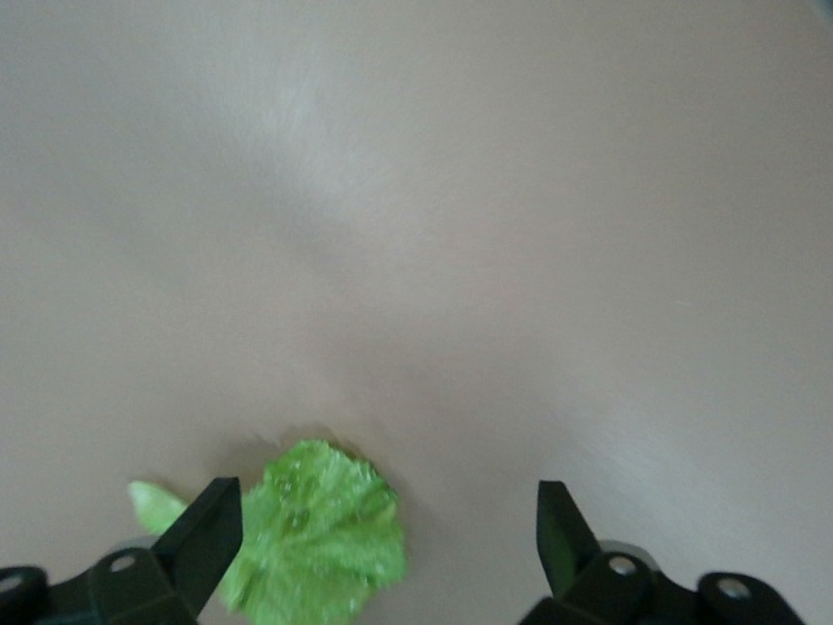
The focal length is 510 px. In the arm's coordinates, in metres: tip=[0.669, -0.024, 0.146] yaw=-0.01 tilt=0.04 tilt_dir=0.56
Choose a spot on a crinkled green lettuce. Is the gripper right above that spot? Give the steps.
Crinkled green lettuce: at (322, 546)
Going straight down, the gripper lands at: (395, 403)
Gap right in the picture ≈ -0.047 m
Gap up in the picture ≈ -0.085 m
Picture right, in the arm's axes = (cos(yaw), sin(yaw)) = (cos(-0.01), sin(-0.01)) = (1.000, -0.010)
Picture up, in the arm's axes = (-sin(yaw), cos(yaw)) = (0.010, 1.000)
Move = gap right * picture right + gap up * picture up = -0.047 * (1.000, -0.010) + (-0.085) * (0.010, 1.000) = (-0.048, -0.085) m
New position = tip + move = (0.669, -0.024) + (-0.048, -0.085) = (0.621, -0.109) m
Distance to move = sqrt((-0.048)^2 + (-0.085)^2) = 0.098 m
Lined up (within 0.02 m)? 0.098 >= 0.02, so no
